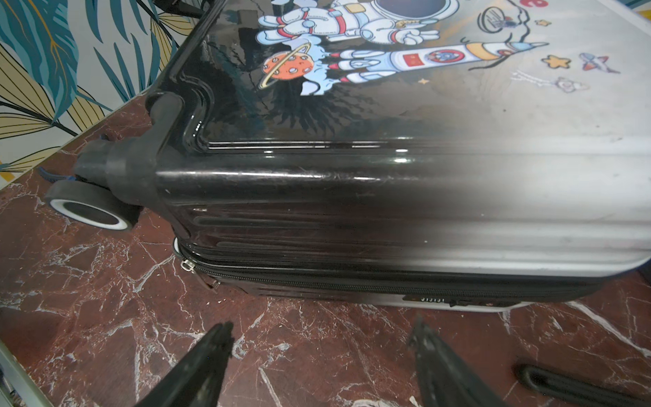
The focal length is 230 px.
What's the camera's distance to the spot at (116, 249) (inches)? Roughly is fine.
14 in.

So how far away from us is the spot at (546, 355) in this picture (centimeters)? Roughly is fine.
27 cm.

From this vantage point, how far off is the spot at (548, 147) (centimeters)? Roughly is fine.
11 cm.

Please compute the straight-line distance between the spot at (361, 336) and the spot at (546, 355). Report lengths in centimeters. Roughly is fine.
21 cm.

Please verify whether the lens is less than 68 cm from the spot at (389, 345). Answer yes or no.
Yes.

